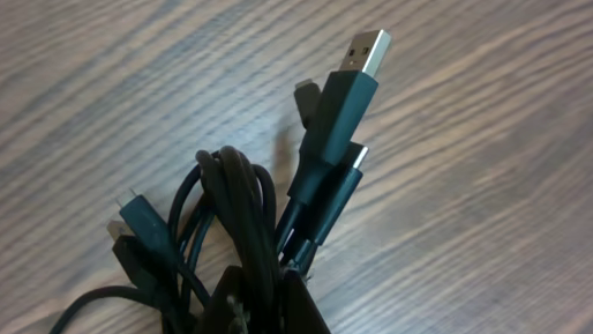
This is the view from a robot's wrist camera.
Is the surface at (538, 200) more remote from the camera than the surface at (262, 275)? (yes/no) Answer: yes
What is the direct line distance between the surface at (420, 26) and the surface at (65, 54)? Answer: 0.214 m
Tell me how far into the scene the surface at (582, 288) sits, measured from the camera. Answer: 0.234 m
How far from the camera would you say the surface at (368, 190) is? Answer: 0.221 m
please estimate depth for the surface at (65, 54) Answer: 0.202 m
how far apart the surface at (368, 190) and the surface at (262, 275) Answer: 0.144 m
please estimate depth for the surface at (112, 314) Answer: 0.191 m
